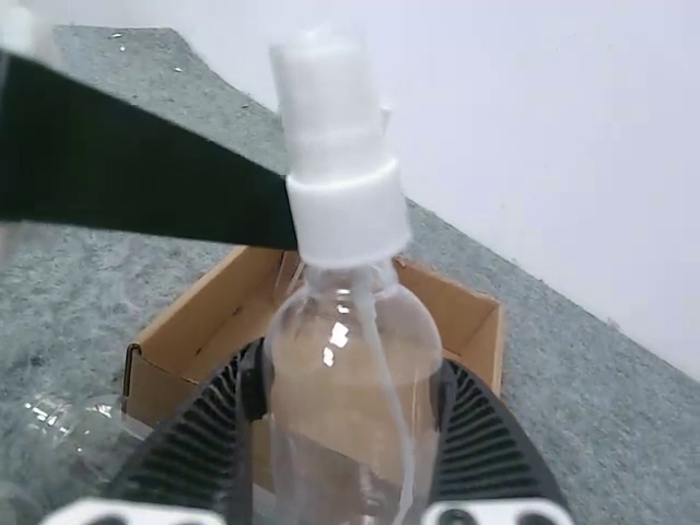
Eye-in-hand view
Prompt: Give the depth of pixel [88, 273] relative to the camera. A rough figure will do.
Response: 0.29 meters.

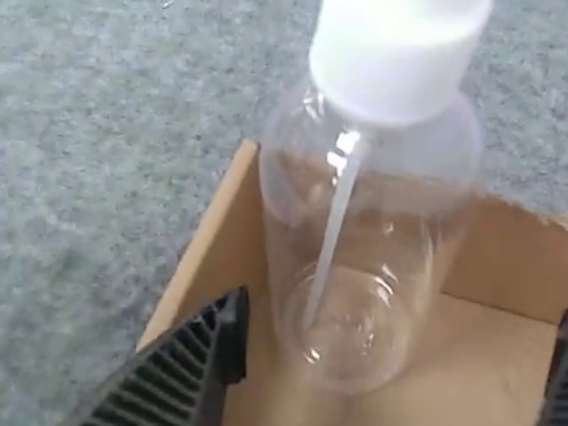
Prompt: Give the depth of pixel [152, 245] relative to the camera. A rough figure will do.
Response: 0.21 meters.

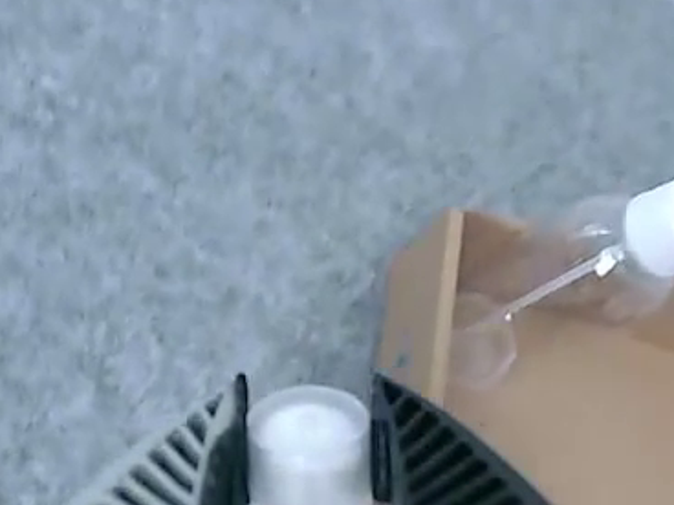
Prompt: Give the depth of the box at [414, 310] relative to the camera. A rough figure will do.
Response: 0.28 meters.

